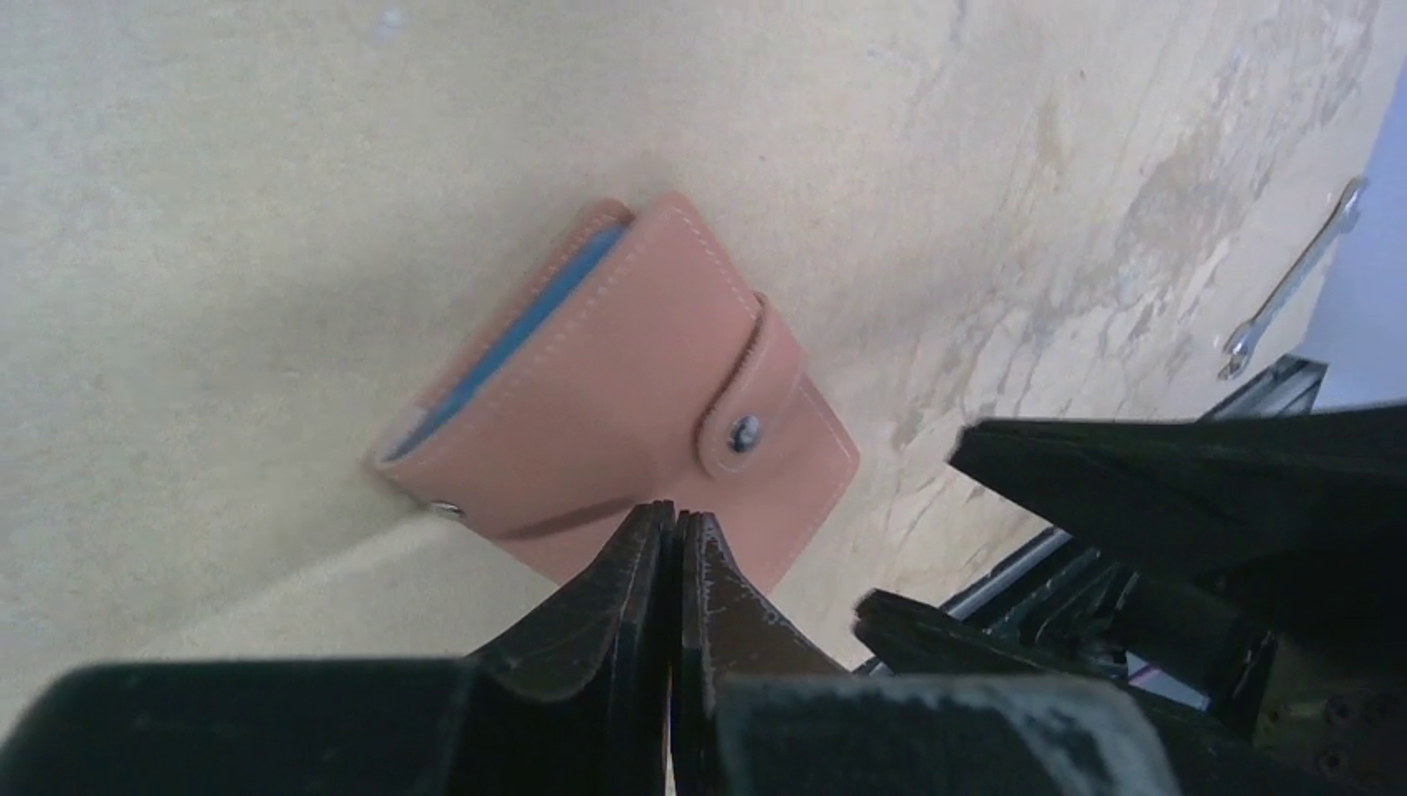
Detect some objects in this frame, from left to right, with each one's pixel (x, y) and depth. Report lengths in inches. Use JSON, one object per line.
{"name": "pink leather wallet", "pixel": [637, 364], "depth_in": 5.8}
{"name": "metal wrench", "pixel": [1240, 347], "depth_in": 16.5}

